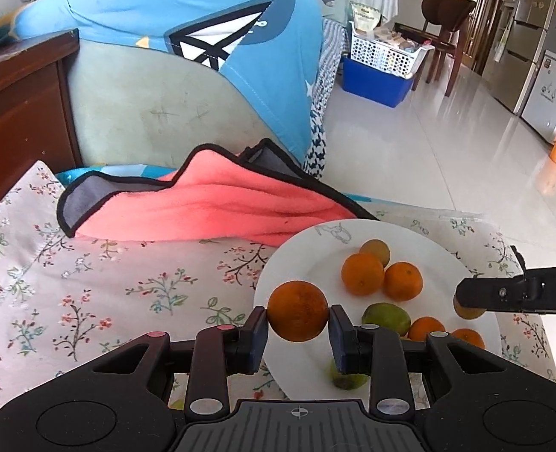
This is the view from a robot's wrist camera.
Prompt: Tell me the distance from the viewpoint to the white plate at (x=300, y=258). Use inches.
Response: around 10.2 in

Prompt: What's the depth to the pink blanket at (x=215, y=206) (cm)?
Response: around 28.3 cm

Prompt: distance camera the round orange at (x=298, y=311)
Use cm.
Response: around 13.7 cm

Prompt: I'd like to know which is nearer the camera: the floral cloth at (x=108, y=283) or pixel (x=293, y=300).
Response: pixel (x=293, y=300)

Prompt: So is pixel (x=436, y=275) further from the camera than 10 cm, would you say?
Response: yes

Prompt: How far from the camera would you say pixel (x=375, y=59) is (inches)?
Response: around 56.6 in

